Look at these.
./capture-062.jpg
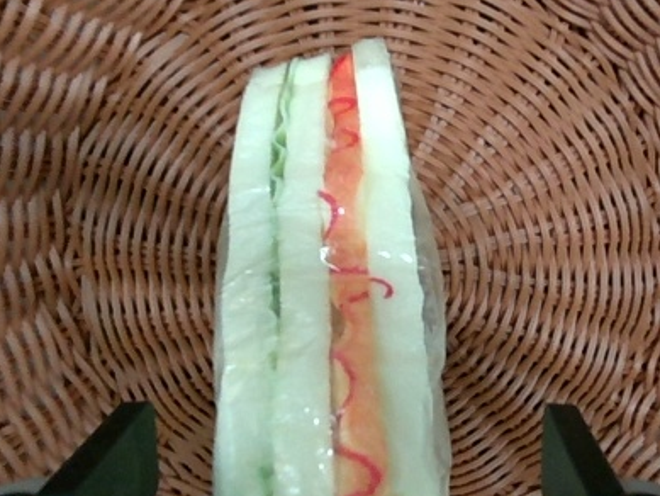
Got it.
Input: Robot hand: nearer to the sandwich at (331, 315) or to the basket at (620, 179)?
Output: the sandwich
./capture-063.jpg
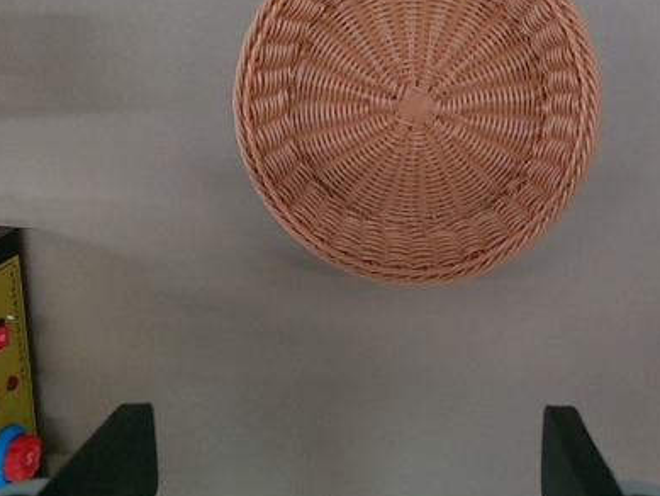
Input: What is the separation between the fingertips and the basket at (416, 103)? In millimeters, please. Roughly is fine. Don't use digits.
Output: four hundred twenty-nine millimetres
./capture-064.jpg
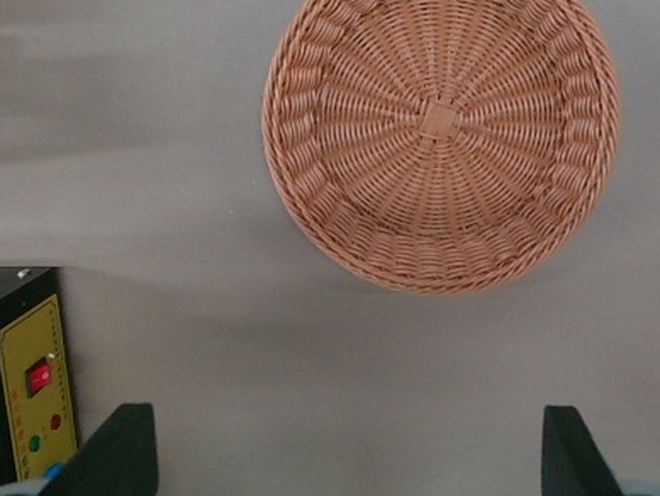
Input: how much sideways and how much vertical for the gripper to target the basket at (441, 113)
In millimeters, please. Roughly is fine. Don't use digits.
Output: forty-nine millimetres to the right and sixty-two millimetres up
